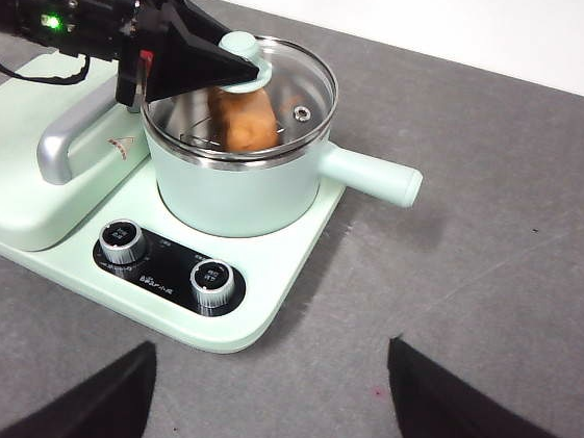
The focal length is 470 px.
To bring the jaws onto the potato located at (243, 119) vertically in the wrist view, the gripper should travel 29 millimeters up.
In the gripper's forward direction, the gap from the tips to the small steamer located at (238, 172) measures 234 millimeters.
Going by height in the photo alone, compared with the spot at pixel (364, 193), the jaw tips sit lower.
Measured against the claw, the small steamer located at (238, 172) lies left.
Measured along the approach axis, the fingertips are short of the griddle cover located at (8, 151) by 306 millimeters.
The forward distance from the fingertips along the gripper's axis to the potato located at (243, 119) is 281 millimeters.
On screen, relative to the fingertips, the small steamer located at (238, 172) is higher.
